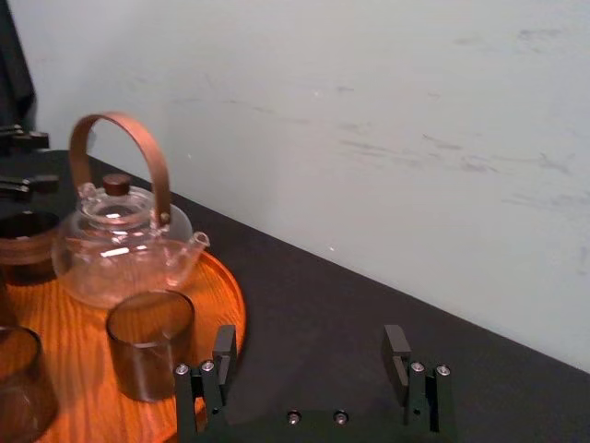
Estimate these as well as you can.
depth to the spot at (477,355): 35.5 cm
camera-to-spot at (256,255) distance: 49.0 cm
the spot at (514,293) z distance from camera: 37.5 cm
camera-to-spot at (120,353) distance: 25.6 cm
direct distance the spot at (126,307)–the spot at (477,355): 32.7 cm
the spot at (280,383) z distance from camera: 30.8 cm
